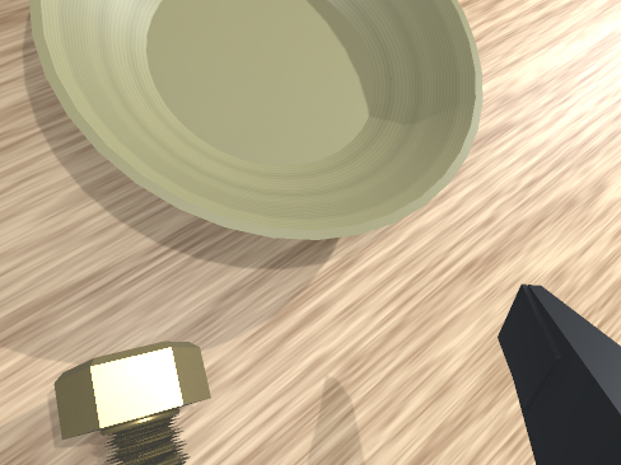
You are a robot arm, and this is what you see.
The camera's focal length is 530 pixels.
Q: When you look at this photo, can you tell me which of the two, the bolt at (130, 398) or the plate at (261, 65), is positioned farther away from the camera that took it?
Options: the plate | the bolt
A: the plate
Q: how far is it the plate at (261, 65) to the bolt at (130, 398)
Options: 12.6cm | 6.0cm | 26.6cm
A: 12.6cm
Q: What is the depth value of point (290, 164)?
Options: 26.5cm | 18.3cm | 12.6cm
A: 18.3cm
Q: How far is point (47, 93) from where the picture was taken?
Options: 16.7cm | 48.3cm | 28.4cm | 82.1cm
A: 16.7cm
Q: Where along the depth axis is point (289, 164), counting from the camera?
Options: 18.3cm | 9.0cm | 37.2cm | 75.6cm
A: 18.3cm
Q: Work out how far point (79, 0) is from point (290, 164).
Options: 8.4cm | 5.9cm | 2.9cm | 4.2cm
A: 8.4cm
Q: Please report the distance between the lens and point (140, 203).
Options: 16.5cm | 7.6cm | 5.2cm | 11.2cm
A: 16.5cm
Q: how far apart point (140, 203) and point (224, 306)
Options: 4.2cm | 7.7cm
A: 4.2cm
